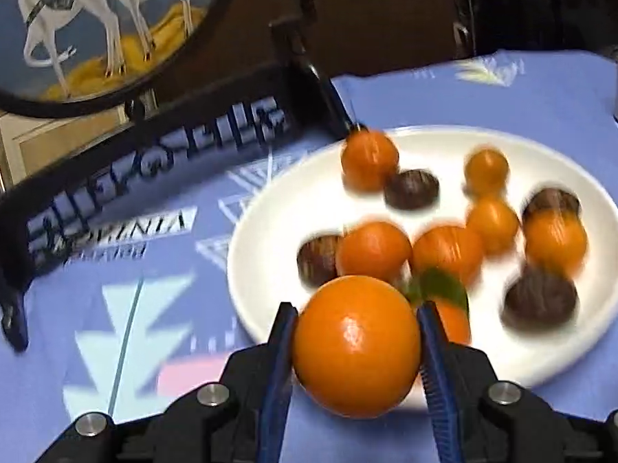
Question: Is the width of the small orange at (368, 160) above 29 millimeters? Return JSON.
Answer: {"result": true}

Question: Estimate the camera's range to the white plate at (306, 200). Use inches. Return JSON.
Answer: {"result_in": 12.9}

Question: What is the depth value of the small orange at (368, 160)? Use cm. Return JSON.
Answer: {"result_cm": 32.2}

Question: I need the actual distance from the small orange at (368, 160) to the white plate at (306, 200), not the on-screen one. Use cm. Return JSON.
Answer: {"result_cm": 5.7}

